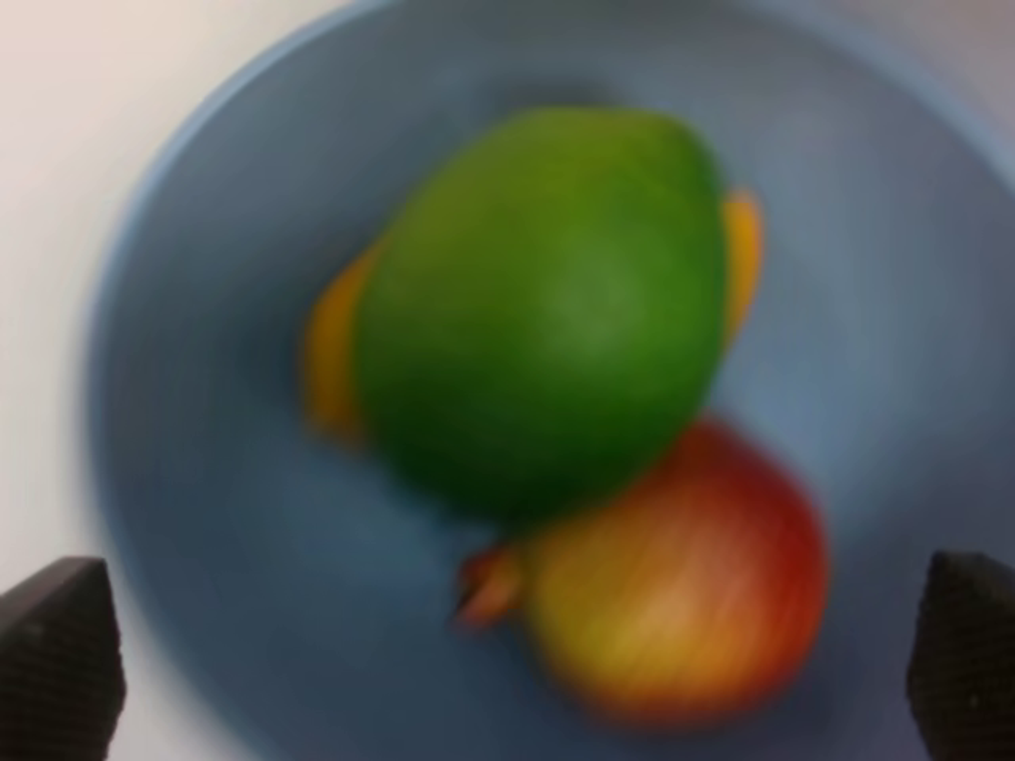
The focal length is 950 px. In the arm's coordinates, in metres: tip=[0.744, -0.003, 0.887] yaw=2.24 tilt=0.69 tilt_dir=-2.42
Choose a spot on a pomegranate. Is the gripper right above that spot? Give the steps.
Pomegranate: at (698, 587)
Spot straight below the gripper: (544, 658)
Gap right in the picture: about 0.033 m
Gap up in the picture: about 0.013 m
Picture right, in the arm's axes = (cos(yaw), sin(yaw)) = (cos(2.24), sin(2.24)) = (-0.620, 0.784)
Picture up, in the arm's axes = (-sin(yaw), cos(yaw)) = (-0.784, -0.620)
Move = gap right * picture right + gap up * picture up = 0.033 * (-0.620, 0.784) + 0.013 * (-0.784, -0.620) = (-0.031, 0.018) m
Target = tip + move = (0.744, -0.003) + (-0.031, 0.018) = (0.713, 0.015) m
Distance to move = sqrt((-0.031)^2 + 0.018^2) = 0.036 m
Lined up (within 0.02 m)? 0.036 >= 0.02, so no
